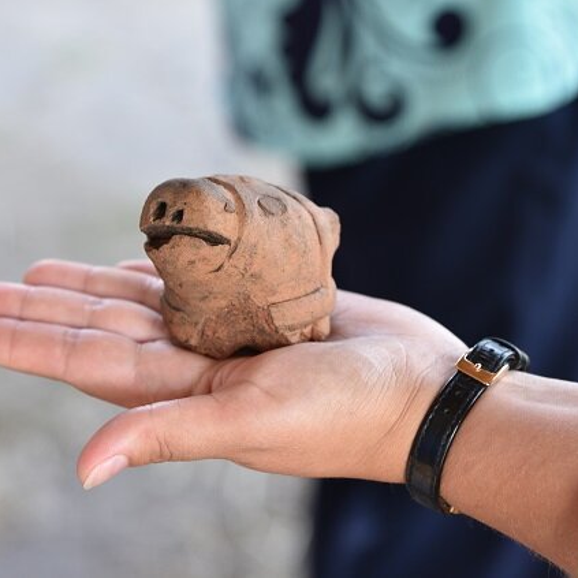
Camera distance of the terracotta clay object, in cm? 59.6 centimetres
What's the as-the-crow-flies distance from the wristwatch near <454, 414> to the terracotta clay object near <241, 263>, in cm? 9.1 centimetres
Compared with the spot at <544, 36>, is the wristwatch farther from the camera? no
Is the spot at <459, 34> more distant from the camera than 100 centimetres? no
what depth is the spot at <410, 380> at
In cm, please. 57.5 centimetres
